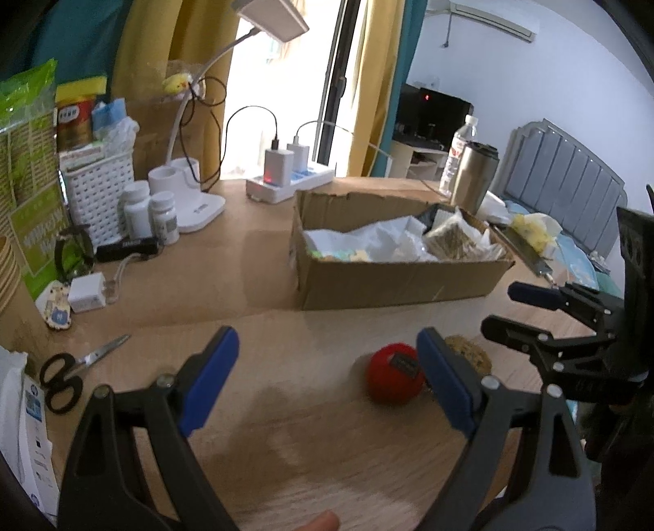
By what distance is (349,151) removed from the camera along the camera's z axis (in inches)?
41.13

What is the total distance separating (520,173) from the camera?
1.572 metres

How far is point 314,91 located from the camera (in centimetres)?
116.6

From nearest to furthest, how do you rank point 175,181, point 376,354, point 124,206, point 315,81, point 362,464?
point 362,464, point 376,354, point 124,206, point 175,181, point 315,81

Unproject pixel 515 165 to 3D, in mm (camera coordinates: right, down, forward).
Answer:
(1639, -853, 1572)

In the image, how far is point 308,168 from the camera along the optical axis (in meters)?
0.486

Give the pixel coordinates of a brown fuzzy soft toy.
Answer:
(470, 354)

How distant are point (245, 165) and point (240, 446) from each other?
2106mm

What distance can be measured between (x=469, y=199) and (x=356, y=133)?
69.9 centimetres

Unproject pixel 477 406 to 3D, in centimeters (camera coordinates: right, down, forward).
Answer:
(4.8, 4.5, 5.8)

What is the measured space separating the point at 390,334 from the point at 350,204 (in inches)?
6.30

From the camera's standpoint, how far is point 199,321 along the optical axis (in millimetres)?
199

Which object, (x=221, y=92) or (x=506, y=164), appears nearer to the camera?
(x=221, y=92)

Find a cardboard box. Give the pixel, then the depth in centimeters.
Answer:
[393,282], 22.0 centimeters

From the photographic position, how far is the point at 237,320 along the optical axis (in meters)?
0.209

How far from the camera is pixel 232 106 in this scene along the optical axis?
4.641 feet

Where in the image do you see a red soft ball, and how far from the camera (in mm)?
[393, 378], 162 mm

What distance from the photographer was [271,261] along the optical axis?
281mm

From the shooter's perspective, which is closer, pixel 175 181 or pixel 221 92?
pixel 175 181

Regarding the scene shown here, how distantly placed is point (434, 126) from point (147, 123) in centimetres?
195.3

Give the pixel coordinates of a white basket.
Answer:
(100,184)
